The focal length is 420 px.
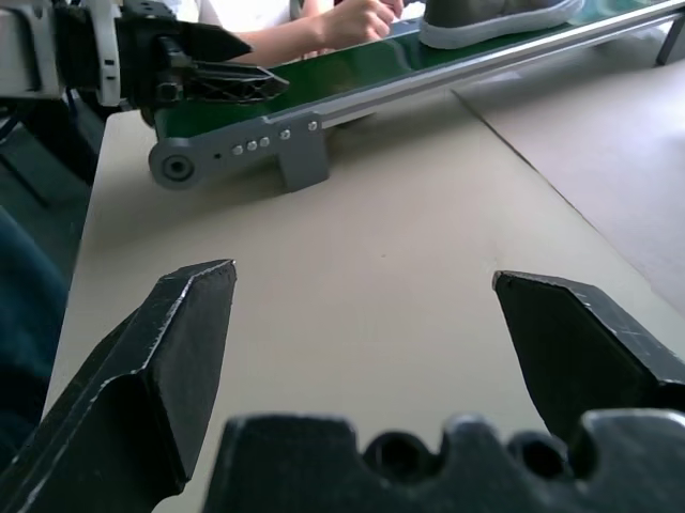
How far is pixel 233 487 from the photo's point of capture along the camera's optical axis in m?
0.04

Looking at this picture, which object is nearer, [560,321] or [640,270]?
[560,321]

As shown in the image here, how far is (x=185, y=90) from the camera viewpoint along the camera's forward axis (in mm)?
287

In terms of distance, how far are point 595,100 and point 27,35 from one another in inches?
18.99

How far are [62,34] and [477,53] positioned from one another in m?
0.31

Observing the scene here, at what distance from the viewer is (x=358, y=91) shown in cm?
34.2

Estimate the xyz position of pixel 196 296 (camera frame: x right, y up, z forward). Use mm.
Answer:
(-25, -7, 76)

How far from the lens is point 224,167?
323mm

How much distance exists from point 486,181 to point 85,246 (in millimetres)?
341

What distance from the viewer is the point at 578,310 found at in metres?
0.07

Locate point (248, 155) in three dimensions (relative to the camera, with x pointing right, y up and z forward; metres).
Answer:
(-0.068, 0.078, 0.326)

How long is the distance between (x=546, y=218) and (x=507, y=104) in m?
0.18

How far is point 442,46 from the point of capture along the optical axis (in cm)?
36.6

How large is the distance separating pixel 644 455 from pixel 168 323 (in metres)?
0.07

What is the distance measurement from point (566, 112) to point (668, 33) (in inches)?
5.67

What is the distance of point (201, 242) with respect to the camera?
0.34m

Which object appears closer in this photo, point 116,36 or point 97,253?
point 116,36

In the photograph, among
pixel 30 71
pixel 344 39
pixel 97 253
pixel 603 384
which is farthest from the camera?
pixel 344 39

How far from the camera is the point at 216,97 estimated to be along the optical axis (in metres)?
0.30

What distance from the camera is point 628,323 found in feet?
0.22

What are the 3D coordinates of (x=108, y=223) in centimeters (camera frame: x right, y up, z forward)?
(-19.7, 2.7, 36.2)

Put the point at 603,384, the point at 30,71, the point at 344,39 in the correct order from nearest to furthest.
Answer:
1. the point at 603,384
2. the point at 30,71
3. the point at 344,39

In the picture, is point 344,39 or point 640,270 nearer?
point 640,270
